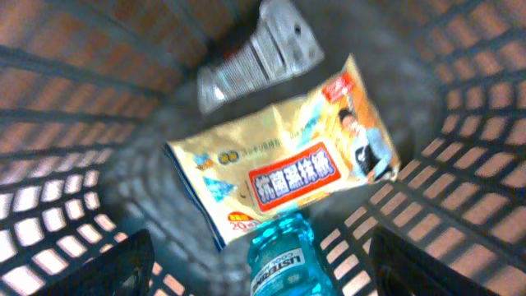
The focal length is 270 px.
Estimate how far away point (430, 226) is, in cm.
21.6
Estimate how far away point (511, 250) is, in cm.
16.2
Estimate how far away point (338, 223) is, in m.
0.304
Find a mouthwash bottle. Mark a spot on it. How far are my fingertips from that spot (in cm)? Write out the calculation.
Where the fingertips would meet: pixel (261, 243), depth ≈ 9.5 cm
Mouthwash bottle: pixel (288, 274), depth ≈ 23.4 cm
Ahead = object depth - fingertip depth = 23.4 - 9.5 = 13.9 cm
Right of the fingertips ≈ 2.2 cm
Down from the fingertips ≈ 7.7 cm
Distance = √(ahead² + right² + down²) = √(13.9² + 2.2² + 7.7²) = 16.0 cm
